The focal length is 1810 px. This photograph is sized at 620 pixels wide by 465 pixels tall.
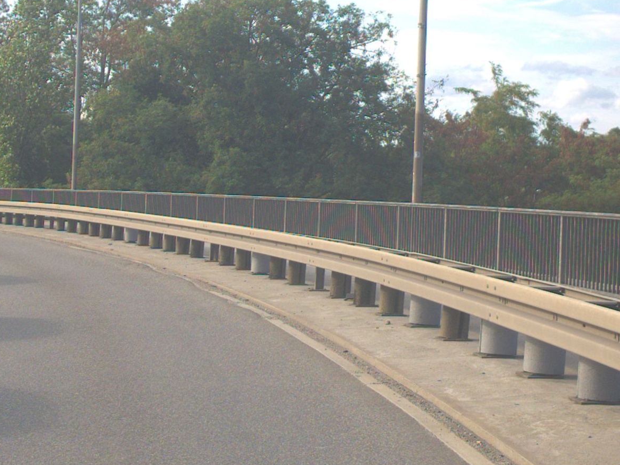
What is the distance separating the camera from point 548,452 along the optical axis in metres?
9.47

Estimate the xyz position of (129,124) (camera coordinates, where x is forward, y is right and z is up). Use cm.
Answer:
(6376, -636, 379)

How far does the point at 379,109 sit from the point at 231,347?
42.4 m

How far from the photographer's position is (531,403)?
37.3ft

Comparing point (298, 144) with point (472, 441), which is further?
point (298, 144)

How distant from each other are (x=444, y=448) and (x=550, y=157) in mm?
61960

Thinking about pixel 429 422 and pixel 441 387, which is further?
pixel 441 387

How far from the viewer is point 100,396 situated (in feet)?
40.0

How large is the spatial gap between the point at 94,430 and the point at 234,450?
4.18 ft

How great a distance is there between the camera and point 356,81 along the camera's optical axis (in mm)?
57828

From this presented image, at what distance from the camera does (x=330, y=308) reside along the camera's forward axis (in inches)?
749

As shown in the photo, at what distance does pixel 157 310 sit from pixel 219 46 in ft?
123

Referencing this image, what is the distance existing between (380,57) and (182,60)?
7.81 metres

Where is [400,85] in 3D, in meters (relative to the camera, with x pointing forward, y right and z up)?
(58.05, 2.89, 4.67)

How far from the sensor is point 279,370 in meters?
13.9

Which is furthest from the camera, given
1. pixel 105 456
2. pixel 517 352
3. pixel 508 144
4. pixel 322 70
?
pixel 508 144

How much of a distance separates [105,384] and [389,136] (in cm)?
4490

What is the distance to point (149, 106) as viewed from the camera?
58293 mm

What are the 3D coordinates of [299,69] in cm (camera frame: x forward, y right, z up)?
(5678, -31, 506)

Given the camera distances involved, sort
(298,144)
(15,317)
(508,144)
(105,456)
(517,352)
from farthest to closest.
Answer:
(508,144), (298,144), (15,317), (517,352), (105,456)

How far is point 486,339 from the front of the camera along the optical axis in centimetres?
1525

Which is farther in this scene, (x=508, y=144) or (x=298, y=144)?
(x=508, y=144)

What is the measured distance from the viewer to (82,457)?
31.9 ft
